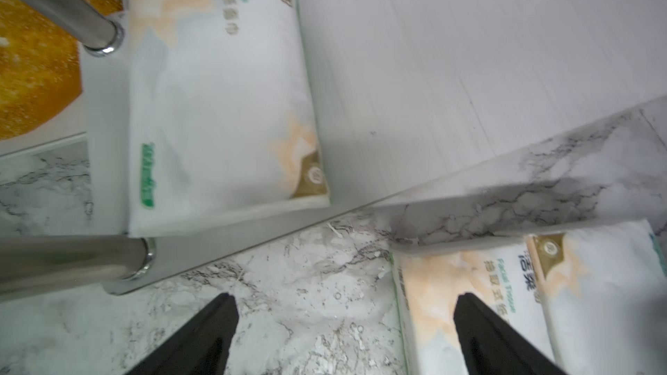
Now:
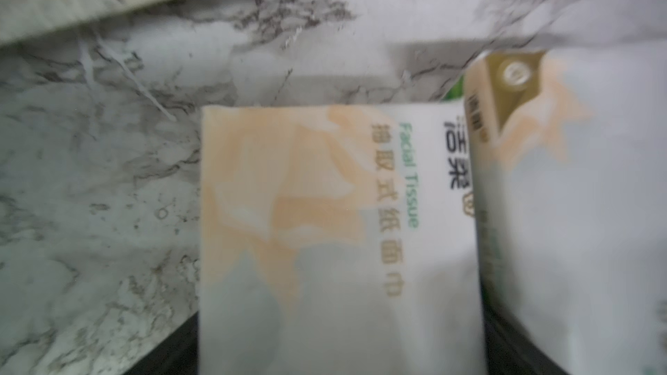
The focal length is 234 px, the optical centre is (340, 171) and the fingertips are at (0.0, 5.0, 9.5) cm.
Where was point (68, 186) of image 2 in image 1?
[284, 278]
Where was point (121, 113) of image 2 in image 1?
[311, 233]
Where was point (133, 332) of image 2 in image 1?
[325, 370]
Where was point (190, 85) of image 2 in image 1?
[349, 216]
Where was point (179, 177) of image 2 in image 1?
[346, 273]
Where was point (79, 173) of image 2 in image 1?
[289, 270]
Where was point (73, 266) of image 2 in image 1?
[289, 327]
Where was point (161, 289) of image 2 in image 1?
[340, 344]
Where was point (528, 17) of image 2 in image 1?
[554, 167]
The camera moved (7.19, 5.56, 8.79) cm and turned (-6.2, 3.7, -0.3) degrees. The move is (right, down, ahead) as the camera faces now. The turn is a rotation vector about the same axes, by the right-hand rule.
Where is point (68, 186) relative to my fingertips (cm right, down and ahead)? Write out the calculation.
Match in image 1: (284, 278)
Lens distortion: small
Without the rotation = (284, 278) rotated by (6.2, -3.7, 0.3) degrees = (270, 250)
Disparity in x = 270 - 68 = 202 px
Pixels from centre = 270 - 340 = -70 px
Depth = (focal length * move right - pixels from centre * move ahead) / disparity = (234 * 7.19 - (-70) * 8.79) / 202 = (1682.46 - (-615.3)) / 202 = 2297.76 / 202 = 11.4 cm
Right of the camera = (x - centre x) * depth / focal length = (68 - 340) * 11.4 / 234 = -13.3 cm
Down from the camera = (y - centre y) * depth / focal length = (186 - 171) * 11.4 / 234 = 0.7 cm
Offset = (right, down, depth) - fingertips = (-13.3, 0.7, 11.4) - (0.0, 5.0, 9.5) = (-13.3, -4.3, 1.9) cm
Between the fingers? no
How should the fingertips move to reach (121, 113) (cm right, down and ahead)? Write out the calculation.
Match in image 1: (311, 233)
Lens distortion: small
Without the rotation = (311, 233) rotated by (6.2, -3.7, 0.3) degrees = (296, 207)
Disparity in x = 296 - 121 = 175 px
Pixels from centre = 296 - 340 = -44 px
Depth = (focal length * move right - pixels from centre * move ahead) / disparity = (234 * 7.19 - (-44) * 8.79) / 175 = (1682.46 - (-386.76)) / 175 = 2069.22 / 175 = 11.8 cm
Right of the camera ≈ -11.0 cm
Down from the camera ≈ -2.7 cm
Offset = (right, down, depth) - fingertips = (-11.0, -2.7, 11.8) - (0.0, 5.0, 9.5) = (-11.0, -7.7, 2.3) cm
Between the fingers? no
